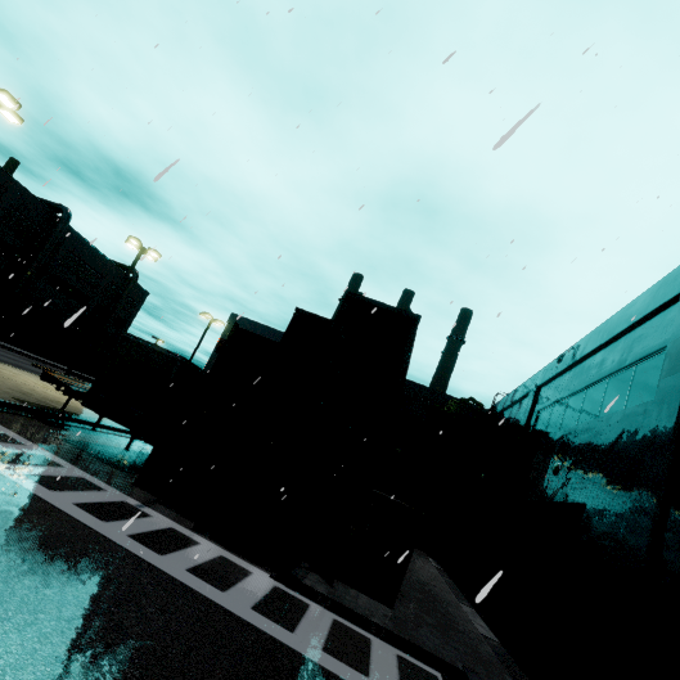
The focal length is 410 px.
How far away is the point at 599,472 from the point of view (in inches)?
454

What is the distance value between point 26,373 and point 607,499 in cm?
2933

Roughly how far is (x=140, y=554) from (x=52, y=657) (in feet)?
11.3

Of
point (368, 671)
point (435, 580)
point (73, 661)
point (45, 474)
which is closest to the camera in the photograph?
point (73, 661)

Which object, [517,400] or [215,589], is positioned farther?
[517,400]

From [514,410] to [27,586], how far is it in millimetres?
23176

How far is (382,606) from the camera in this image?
33.2 ft

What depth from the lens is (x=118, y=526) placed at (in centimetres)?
791

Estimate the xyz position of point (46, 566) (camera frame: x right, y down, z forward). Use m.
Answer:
(-4.05, 3.13, 5.32)

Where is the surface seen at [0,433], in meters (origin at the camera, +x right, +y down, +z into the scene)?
(-9.06, 2.52, 10.35)

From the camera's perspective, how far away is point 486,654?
10.1m

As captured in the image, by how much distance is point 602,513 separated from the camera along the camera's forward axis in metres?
10.6

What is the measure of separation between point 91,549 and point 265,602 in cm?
332

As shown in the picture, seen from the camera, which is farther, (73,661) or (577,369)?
(577,369)

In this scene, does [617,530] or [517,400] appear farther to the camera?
[517,400]

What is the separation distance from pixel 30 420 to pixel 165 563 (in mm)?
9846

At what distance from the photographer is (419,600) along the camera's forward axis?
41.3ft

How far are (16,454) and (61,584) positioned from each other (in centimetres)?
591

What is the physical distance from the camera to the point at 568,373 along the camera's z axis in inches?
677

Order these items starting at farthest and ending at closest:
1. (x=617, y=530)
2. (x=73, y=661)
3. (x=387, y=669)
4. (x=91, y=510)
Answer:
1. (x=617, y=530)
2. (x=91, y=510)
3. (x=387, y=669)
4. (x=73, y=661)

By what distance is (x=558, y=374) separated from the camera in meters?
18.0

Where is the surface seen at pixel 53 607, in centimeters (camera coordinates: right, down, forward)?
(-340, 317, 455)

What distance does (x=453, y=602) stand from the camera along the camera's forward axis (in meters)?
14.9
